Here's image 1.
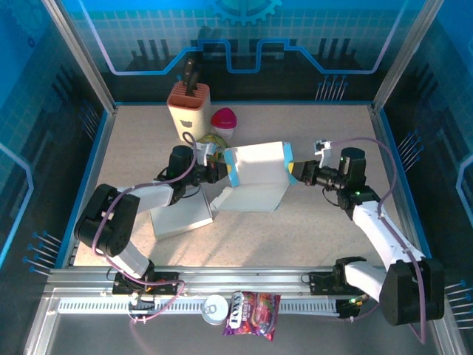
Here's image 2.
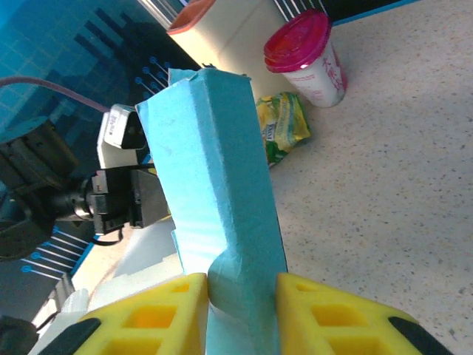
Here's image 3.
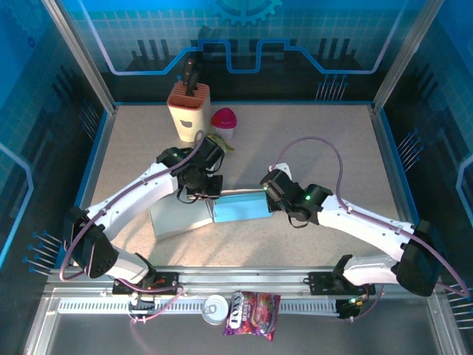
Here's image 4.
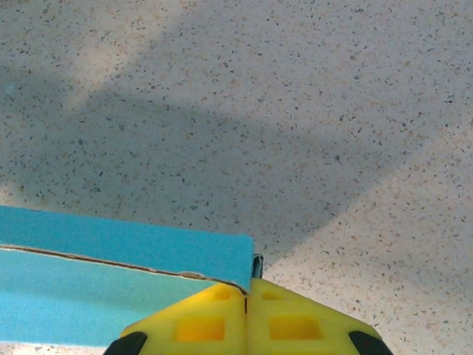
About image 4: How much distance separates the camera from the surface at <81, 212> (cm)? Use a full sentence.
The scene depth at the surface at <81, 212> is 23.1 centimetres.

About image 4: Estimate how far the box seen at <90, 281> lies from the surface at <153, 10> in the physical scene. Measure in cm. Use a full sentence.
The straight-line distance between the surface at <153, 10> and the box seen at <90, 281> is 23.0 centimetres.

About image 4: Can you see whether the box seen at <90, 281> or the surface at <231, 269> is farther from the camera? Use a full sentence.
Between the surface at <231, 269> and the box seen at <90, 281>, the one that lies farther from the camera is the box seen at <90, 281>.

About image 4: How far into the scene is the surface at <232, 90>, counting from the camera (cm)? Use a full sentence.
The surface at <232, 90> has a depth from the camera of 25.0 centimetres.

